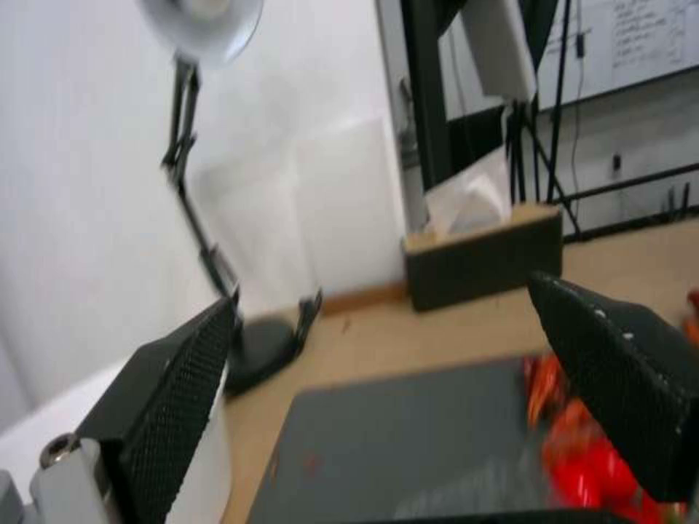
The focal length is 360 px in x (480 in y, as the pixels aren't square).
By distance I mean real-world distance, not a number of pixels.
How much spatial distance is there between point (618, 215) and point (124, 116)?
2934 millimetres

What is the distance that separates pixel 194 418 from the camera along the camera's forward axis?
0.091 meters

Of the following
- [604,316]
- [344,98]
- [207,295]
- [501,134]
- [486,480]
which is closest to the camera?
[604,316]

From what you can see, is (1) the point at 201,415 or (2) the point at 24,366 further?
(2) the point at 24,366

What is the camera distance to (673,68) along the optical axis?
206.7 cm

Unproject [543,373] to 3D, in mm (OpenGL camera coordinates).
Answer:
(181, -75, -326)

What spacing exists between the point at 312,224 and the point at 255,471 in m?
0.326

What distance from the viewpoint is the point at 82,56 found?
2.070ft

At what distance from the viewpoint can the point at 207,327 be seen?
0.100 metres

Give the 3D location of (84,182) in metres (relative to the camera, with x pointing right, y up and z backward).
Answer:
(-0.517, 0.122, -0.688)

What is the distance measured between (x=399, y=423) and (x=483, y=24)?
3.735ft

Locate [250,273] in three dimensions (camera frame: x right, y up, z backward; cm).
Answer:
(-19.0, -1.2, -68.9)

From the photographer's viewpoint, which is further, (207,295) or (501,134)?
(501,134)

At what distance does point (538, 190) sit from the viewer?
2.288m

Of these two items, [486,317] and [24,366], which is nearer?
[486,317]

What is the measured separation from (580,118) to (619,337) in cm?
282.5

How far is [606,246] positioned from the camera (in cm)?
58.1

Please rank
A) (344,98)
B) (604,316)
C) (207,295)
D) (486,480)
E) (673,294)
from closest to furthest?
(604,316)
(486,480)
(673,294)
(344,98)
(207,295)

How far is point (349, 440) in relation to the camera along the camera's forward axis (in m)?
0.365

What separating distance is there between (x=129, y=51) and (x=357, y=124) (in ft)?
1.383

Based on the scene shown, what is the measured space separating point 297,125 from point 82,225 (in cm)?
47.7

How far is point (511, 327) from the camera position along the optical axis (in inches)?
17.91

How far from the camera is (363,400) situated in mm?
412
